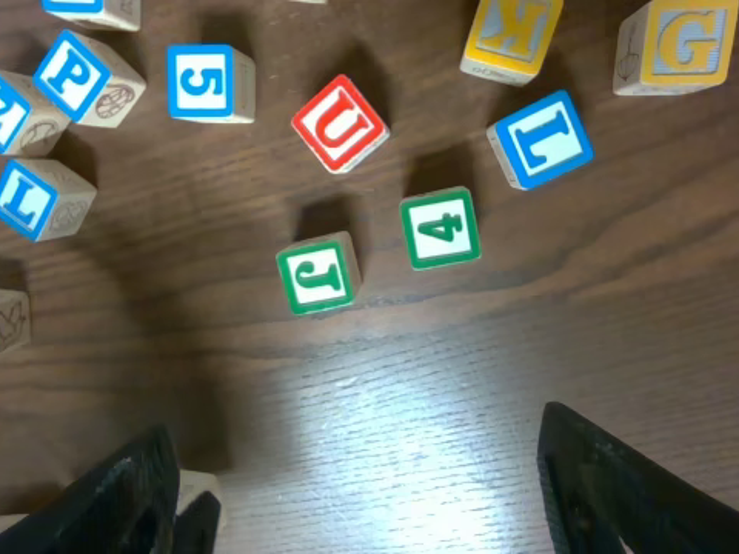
Query: If this photo were flipped vertically, which side would the block @ (679, 31) be on, right or left?
[A] left
[B] right
Result: [B] right
Query: Would shoving the block @ (679, 31) leftward bring it closer to the middle of the picture?
[A] yes
[B] no
Result: [A] yes
